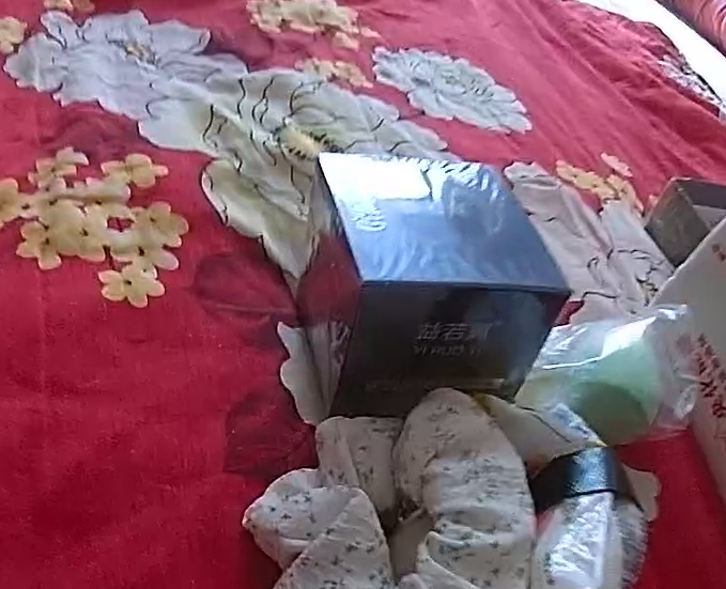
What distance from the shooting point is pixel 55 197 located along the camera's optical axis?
0.256m

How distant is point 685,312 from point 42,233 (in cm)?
25.7

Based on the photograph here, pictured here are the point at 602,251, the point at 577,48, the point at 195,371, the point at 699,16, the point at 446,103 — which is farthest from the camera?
the point at 699,16

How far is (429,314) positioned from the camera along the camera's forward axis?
0.667ft

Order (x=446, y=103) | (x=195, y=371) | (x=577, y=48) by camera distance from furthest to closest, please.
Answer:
(x=577, y=48) > (x=446, y=103) > (x=195, y=371)

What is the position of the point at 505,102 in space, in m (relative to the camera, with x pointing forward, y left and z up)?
(0.439, -0.102, 0.136)

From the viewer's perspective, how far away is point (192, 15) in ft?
1.383

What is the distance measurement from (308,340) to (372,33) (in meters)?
0.307

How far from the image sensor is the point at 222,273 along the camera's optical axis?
0.841 ft

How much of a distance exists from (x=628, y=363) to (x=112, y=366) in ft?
0.593

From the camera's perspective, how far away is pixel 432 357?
21.6cm

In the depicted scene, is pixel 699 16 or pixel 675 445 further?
pixel 699 16

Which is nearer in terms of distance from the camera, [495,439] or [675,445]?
[495,439]

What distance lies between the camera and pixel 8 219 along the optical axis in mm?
238

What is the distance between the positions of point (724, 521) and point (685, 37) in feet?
2.751

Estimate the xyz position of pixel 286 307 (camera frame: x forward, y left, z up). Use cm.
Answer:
(25.8, 3.0, -0.5)

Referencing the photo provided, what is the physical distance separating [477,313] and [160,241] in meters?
0.129

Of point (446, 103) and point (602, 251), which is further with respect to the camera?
point (446, 103)

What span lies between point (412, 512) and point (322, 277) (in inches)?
3.43

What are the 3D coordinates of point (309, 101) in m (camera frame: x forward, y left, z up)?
(0.362, 0.026, 0.110)

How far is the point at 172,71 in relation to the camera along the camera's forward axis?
0.366 meters

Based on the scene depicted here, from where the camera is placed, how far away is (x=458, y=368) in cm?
22.3

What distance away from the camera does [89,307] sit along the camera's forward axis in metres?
0.219
